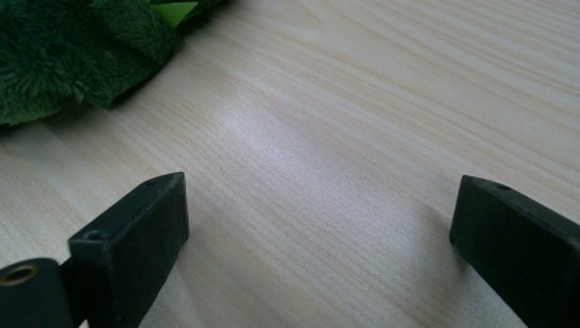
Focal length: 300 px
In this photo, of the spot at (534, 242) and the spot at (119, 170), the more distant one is the spot at (119, 170).
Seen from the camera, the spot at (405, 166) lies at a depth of 11 centimetres.
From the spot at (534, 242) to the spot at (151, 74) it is 15 centimetres.
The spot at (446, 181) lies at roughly 11 centimetres from the camera.
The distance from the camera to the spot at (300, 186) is 11 centimetres.
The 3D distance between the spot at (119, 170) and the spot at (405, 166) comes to 11 centimetres.
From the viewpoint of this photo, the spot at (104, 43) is 11 centimetres away.
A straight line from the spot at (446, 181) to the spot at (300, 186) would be 5 centimetres long.
